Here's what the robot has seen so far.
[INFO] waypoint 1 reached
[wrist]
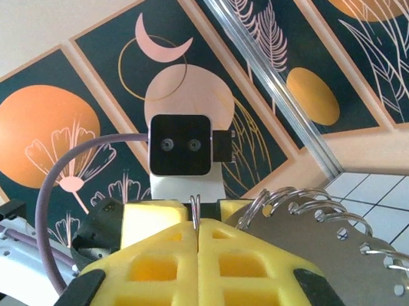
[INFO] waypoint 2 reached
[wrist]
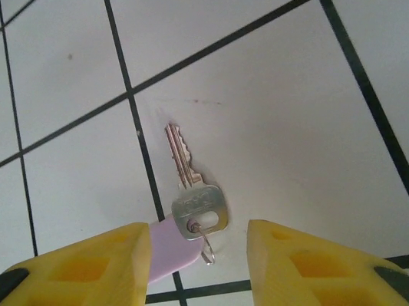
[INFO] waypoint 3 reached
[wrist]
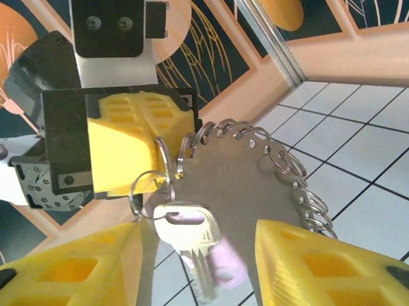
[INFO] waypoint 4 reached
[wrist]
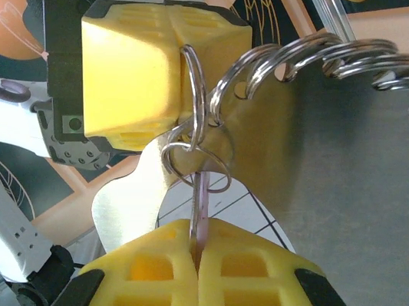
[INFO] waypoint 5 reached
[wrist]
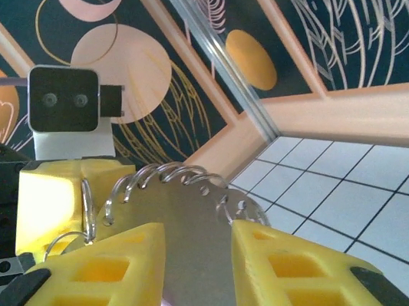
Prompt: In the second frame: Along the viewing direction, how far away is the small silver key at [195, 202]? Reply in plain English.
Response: Looks like 13.1 centimeters.

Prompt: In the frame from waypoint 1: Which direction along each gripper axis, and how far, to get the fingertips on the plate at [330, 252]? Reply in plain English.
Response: I'd say 5.5 centimeters right, 2.9 centimeters down and 1.9 centimeters forward.

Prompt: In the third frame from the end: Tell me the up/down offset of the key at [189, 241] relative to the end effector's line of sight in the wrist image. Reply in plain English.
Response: 1.9 centimeters down in the wrist view.

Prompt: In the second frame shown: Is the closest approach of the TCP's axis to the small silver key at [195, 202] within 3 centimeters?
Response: yes

